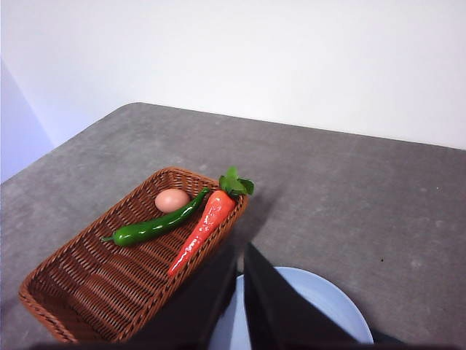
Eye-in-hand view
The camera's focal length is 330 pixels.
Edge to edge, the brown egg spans 53 mm.
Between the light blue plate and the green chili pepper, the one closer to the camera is the light blue plate.
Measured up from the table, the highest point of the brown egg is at 56 mm.
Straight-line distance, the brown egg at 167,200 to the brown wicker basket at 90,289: 165 mm.
